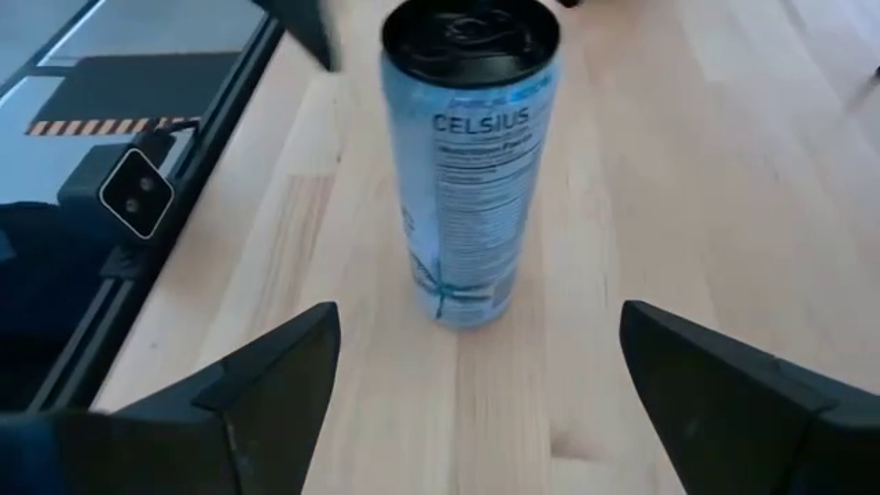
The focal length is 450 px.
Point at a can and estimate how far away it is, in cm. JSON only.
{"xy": [469, 54], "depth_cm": 12.7}
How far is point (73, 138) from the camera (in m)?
1.55
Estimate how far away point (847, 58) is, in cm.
36.6
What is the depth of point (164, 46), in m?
1.87
